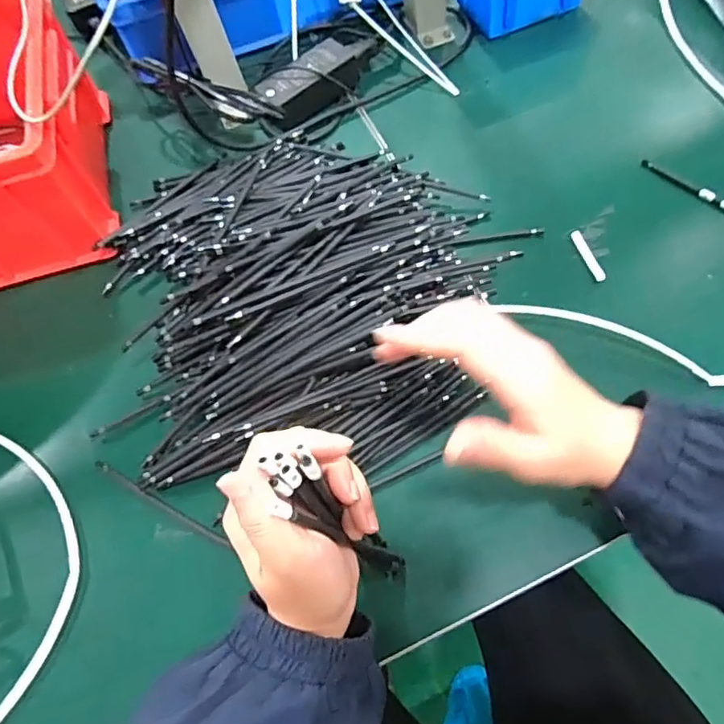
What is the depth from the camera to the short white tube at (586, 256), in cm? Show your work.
Edge pixels: (572, 230), (603, 282)
Actual size across the line of sight ≈ 5.4 cm
Apparent size = √((603 − 572)² + (282 − 230)²) = 61 px
Focal length ≈ 570 px
Depth = focal length × actual size ÷ apparent size = 570 × 5.4 ÷ 61 = 50.5 cm
